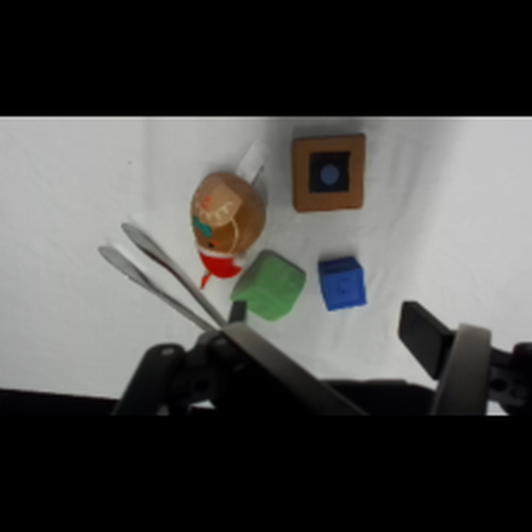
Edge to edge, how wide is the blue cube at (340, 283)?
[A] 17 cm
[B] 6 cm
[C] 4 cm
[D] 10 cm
[B] 6 cm
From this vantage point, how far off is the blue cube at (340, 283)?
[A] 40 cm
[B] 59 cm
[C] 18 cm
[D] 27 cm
[A] 40 cm
